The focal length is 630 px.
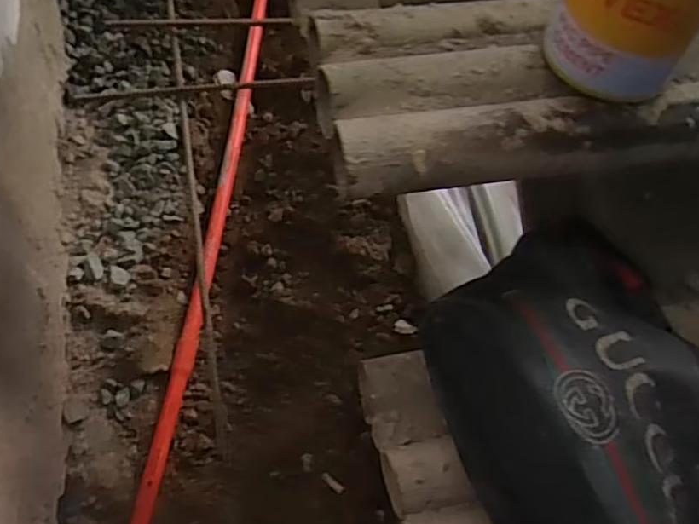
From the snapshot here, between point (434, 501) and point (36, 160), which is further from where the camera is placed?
point (36, 160)

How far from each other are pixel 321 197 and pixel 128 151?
290mm

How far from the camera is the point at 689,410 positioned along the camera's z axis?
0.389 meters

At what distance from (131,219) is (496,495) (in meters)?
0.629

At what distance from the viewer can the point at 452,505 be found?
0.426m

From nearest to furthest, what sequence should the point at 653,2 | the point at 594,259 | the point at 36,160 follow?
the point at 653,2
the point at 594,259
the point at 36,160

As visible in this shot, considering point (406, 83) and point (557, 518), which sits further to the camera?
point (406, 83)

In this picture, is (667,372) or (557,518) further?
(667,372)

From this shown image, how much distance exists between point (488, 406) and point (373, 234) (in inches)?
16.60

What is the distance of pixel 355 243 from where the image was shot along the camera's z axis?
2.535 feet

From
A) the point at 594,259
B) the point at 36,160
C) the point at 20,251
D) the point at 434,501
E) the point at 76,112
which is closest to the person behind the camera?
the point at 434,501

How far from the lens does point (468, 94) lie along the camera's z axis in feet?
1.279

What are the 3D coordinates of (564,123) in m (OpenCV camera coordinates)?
(0.128, -0.082, 0.372)

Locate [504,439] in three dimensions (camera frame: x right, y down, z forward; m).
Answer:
(0.091, 0.104, 0.378)

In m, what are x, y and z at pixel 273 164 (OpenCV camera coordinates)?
(-0.111, -0.142, 0.910)

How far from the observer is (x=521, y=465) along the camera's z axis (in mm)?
368

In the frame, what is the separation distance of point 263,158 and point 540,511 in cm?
67.3

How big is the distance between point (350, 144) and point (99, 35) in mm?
816

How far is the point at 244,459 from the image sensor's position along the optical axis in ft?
2.317

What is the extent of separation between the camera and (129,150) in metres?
0.890

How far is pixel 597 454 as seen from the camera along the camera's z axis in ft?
1.189

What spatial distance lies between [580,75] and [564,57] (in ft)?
0.048

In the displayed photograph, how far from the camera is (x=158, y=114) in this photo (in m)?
0.935
